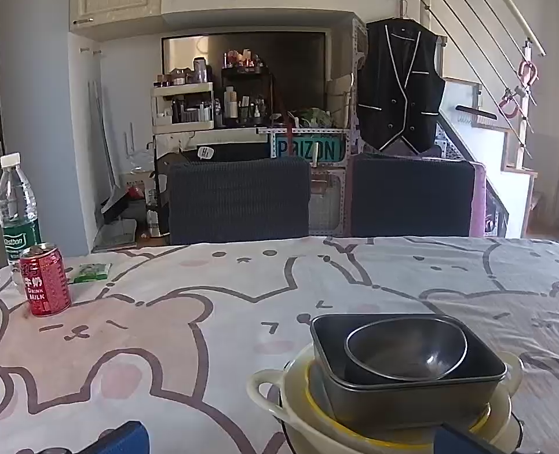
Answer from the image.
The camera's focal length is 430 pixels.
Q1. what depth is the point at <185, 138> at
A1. 2.27 meters

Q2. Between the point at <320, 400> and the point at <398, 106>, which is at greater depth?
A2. The point at <398, 106>

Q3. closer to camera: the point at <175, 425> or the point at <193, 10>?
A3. The point at <175, 425>

